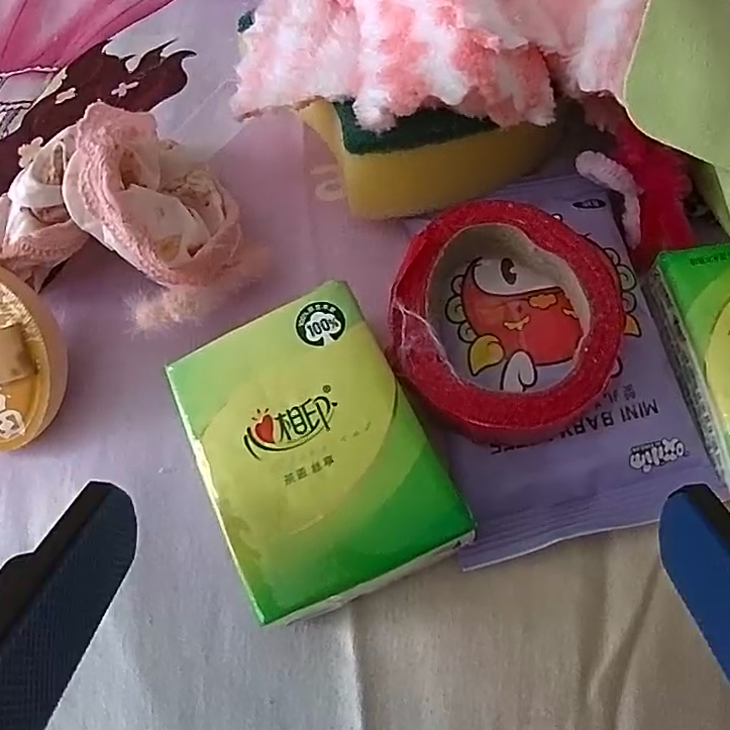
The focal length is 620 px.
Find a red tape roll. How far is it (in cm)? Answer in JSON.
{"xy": [517, 230], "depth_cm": 14.3}
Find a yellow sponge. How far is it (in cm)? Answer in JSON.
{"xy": [438, 157], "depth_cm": 15.3}
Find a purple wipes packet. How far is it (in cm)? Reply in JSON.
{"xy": [635, 448], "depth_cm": 12.9}
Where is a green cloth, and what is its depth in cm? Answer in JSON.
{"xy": [702, 93], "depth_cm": 12.4}
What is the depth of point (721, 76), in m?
0.123
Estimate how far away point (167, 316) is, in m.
0.161
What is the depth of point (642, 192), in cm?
15.6
